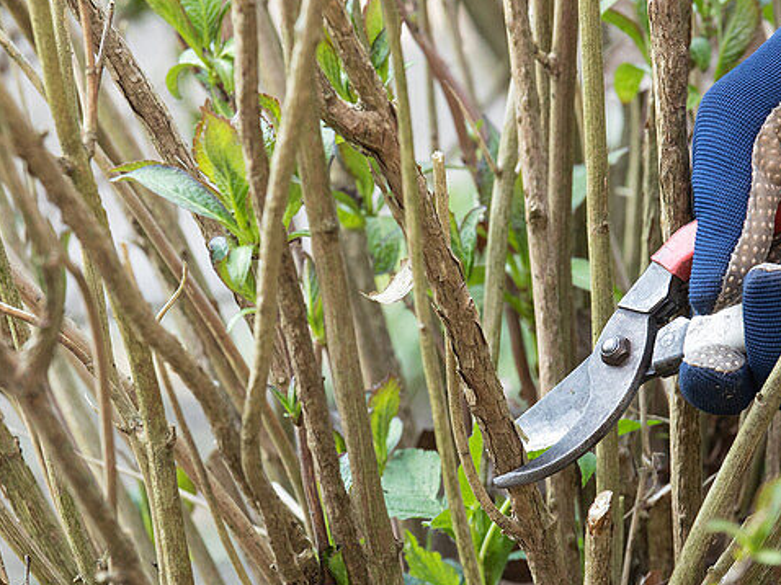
How far does the pruning shears at (664, 293) sit from pixel (732, 136)? around 0.060 m
How far does the blue and tan glove at (750, 195) sit from pixel (724, 352)? around 0.060 m
How far does the curved metal blade at (584, 402) sit from pixel (193, 10)? around 0.192 m
Give the depth of the blue and tan glove at (750, 195) relative to the camera. around 0.632 m
Work out how far the curved metal blade at (584, 402) is from the camera's viewpoint. around 0.640 m
What's the distance from my viewpoint to pixel (732, 136)? around 0.643 m
